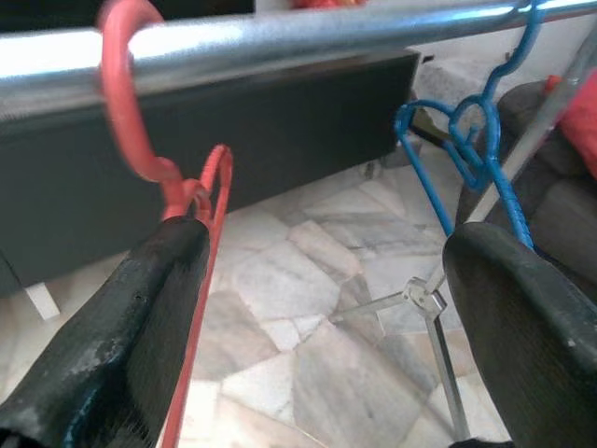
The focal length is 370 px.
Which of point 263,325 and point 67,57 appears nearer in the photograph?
point 67,57

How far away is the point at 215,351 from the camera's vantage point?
0.899 metres

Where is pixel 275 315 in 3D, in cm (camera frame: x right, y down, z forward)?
(-6.0, 23.6, 98.8)

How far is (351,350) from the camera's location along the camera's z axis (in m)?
0.926

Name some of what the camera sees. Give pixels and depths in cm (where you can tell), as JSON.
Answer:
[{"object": "blue hanger", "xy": [465, 141]}, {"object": "rail", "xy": [309, 41], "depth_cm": 15.2}, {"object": "red hanger", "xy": [190, 198]}]

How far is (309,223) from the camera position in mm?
1268

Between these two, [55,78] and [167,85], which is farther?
[167,85]

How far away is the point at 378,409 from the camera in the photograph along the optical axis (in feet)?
2.700

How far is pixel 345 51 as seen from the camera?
166mm

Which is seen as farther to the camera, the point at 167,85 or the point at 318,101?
the point at 318,101

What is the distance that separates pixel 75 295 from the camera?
975 millimetres

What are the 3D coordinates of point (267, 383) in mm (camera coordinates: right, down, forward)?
(-71, 359, 849)

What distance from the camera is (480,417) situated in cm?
82.2

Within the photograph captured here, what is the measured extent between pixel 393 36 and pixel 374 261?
1.019 meters

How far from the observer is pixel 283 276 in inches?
42.77

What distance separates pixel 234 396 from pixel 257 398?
0.169ft

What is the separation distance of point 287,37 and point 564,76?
0.374 metres

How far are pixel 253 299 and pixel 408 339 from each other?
1.376 feet
